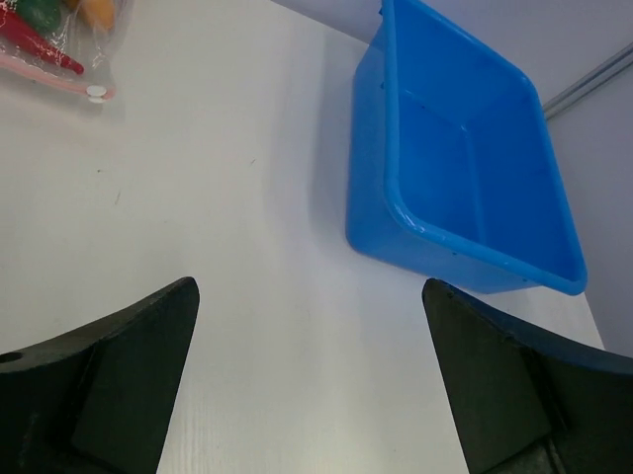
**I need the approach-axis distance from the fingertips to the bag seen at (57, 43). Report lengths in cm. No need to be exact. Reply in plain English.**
Looks like 29 cm.

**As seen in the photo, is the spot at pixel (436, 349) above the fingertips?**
No.

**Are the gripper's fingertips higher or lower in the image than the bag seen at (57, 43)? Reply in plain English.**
In the image, the gripper's fingertips appear lower than the bag seen at (57, 43).

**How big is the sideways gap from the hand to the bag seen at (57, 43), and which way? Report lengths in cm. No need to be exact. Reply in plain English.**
My estimate is 25 cm to the left.

